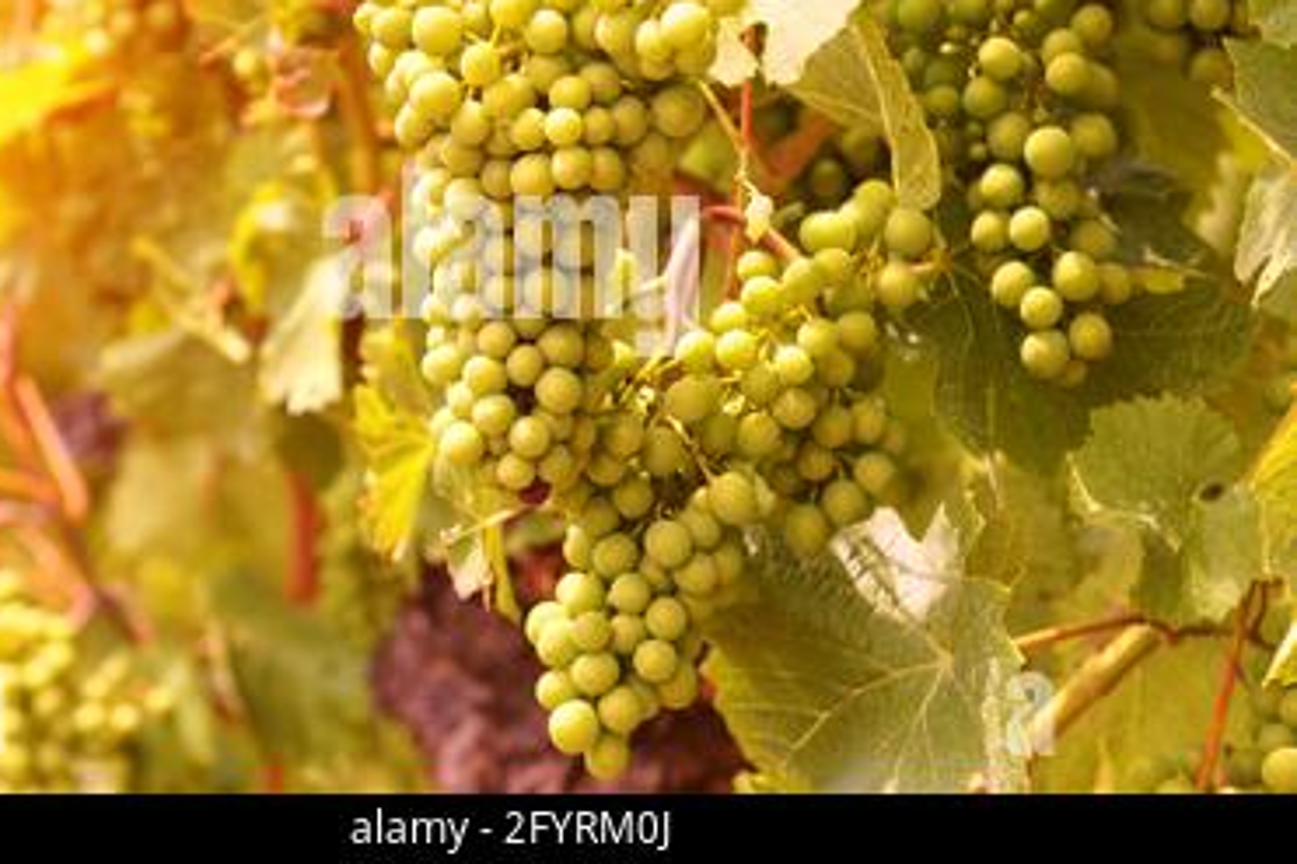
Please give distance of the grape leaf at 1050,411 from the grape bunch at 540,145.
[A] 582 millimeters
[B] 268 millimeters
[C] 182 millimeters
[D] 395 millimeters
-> C
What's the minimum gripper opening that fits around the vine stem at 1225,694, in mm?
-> 4 millimeters
